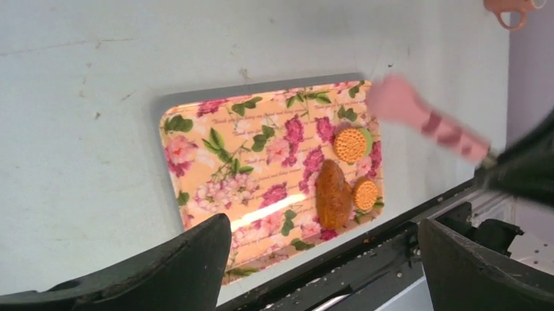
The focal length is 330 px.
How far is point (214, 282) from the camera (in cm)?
12.7
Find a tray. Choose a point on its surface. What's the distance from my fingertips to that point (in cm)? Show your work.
Where the fingertips would meet: pixel (321, 224), depth ≈ 14.9 cm
Tray: pixel (248, 146), depth ≈ 39.0 cm
Ahead = object depth − fingertip depth = 39.0 − 14.9 = 24.1 cm
Right of the fingertips ≈ -9.0 cm
Down from the fingertips ≈ -6.4 cm
Total distance = √(ahead² + right² + down²) = √(24.1² + (-9.0)² + (-6.4)²) = 26.5 cm
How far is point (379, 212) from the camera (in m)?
0.529
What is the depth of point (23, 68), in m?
0.268
